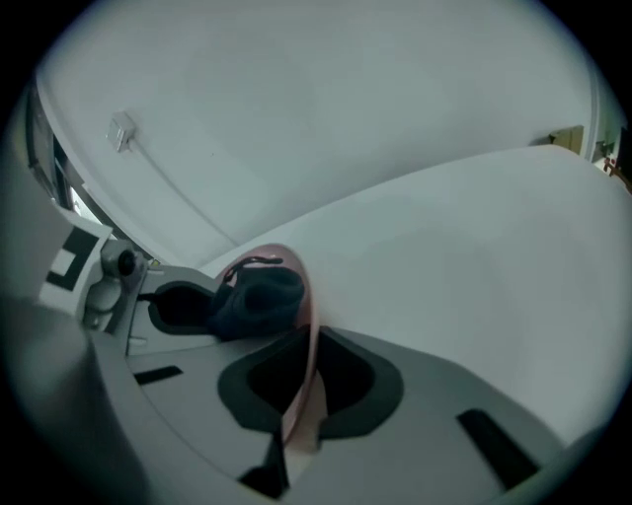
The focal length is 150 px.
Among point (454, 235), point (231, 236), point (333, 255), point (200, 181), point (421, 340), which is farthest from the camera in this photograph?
point (231, 236)

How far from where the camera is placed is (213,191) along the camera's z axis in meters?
0.33

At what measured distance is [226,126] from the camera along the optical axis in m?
0.22

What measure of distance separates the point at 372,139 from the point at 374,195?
0.492 feet

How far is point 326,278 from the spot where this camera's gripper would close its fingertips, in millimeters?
77

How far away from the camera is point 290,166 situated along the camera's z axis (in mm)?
293

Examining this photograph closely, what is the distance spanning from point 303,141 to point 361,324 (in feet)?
1.06

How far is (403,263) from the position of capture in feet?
0.45

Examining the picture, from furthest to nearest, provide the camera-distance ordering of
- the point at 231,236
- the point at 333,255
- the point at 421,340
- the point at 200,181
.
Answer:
the point at 231,236
the point at 200,181
the point at 333,255
the point at 421,340

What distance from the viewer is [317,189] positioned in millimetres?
333

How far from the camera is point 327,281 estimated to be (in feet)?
0.57

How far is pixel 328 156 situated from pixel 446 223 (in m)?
0.26

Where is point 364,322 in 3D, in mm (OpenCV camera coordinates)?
(44, 64, 127)

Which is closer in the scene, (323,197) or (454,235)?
(454,235)

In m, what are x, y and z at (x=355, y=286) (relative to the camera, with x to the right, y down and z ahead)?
(0.040, 0.036, 0.153)

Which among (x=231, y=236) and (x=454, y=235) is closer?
(x=454, y=235)

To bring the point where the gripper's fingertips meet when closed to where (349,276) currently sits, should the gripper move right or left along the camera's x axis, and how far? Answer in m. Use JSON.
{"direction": "right", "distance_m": 0.042}

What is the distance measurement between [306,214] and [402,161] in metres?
0.25

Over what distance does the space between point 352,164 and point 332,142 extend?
0.06m

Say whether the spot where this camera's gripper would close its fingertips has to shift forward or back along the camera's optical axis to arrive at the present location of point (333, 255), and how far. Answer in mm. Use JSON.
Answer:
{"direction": "forward", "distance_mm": 83}

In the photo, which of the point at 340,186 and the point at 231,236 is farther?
the point at 231,236

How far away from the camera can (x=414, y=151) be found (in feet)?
0.83

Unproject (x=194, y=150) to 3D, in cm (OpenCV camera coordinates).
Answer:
(-28.5, -23.8, 24.5)

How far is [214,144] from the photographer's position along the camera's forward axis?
0.24 meters

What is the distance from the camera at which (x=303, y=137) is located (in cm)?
25.1

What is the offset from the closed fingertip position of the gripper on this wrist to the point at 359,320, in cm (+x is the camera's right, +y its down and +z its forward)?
(4.7, 1.0, 2.4)

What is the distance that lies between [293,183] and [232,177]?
0.490 ft
